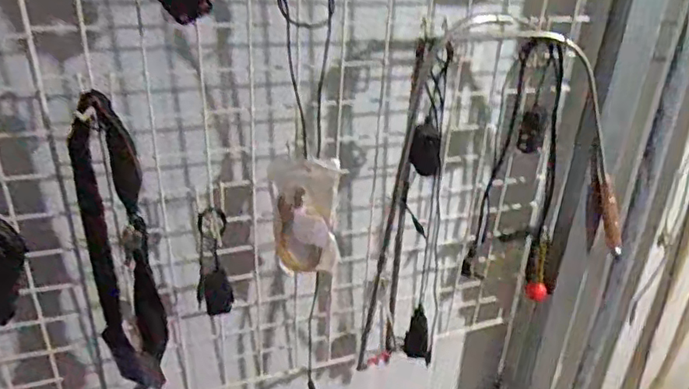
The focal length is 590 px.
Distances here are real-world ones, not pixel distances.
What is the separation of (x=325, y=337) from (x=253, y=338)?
0.335 ft

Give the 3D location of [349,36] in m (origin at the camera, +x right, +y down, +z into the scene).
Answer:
(0.006, -0.176, 0.659)

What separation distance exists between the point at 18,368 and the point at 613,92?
0.77m

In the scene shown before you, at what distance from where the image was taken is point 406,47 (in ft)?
2.23

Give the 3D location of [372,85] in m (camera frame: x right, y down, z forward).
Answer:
(0.034, -0.129, 0.700)

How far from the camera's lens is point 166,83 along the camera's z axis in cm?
61.9

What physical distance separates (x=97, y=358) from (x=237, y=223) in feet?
0.76

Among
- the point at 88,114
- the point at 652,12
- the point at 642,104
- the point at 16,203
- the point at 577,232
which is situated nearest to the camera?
the point at 88,114

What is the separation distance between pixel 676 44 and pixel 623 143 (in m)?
0.14

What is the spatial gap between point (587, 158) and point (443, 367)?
1.503 ft

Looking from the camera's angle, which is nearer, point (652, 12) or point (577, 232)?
point (652, 12)

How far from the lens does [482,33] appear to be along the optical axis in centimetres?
70.3

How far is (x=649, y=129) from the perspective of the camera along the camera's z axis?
76.5cm

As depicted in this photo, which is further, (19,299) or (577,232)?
(577,232)

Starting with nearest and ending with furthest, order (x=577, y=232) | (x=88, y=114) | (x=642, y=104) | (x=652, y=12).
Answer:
(x=88, y=114) < (x=652, y=12) < (x=642, y=104) < (x=577, y=232)

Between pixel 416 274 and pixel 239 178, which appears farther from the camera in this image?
pixel 416 274

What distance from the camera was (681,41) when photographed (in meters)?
0.70

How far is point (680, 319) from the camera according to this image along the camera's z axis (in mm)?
1013

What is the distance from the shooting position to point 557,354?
3.168 ft

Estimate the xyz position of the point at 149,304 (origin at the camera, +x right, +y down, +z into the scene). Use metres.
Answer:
(-0.209, 0.118, 0.658)

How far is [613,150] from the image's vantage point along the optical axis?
2.472 feet

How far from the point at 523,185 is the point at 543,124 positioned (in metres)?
0.11

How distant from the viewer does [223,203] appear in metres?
0.67
